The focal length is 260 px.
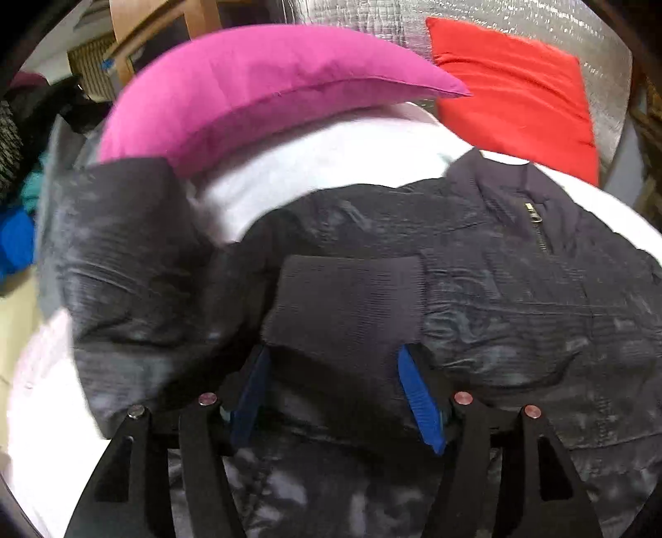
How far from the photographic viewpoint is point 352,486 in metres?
0.090

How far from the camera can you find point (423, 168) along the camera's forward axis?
0.250 m

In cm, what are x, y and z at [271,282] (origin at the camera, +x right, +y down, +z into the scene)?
(-3.9, -0.1, 16.2)

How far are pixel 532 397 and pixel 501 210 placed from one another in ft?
0.531

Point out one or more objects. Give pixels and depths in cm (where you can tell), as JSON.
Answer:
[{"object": "black jacket", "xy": [517, 298], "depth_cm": 13.6}, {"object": "red pillow", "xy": [517, 92]}]

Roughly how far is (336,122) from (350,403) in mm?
278

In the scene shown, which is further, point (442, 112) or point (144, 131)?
point (442, 112)

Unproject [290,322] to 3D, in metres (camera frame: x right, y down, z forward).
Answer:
(-0.023, 0.021, 0.142)

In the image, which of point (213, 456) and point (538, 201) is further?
point (538, 201)

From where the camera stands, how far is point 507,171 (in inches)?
8.95

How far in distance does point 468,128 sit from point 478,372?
43.3cm

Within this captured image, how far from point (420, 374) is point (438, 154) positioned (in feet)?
0.887

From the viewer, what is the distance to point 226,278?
0.155m

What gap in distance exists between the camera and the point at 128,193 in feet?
0.386

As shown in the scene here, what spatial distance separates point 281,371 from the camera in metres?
0.128

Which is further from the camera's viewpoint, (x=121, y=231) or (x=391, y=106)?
(x=391, y=106)

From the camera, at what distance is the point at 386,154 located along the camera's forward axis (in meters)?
0.250

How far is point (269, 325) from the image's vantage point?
142mm
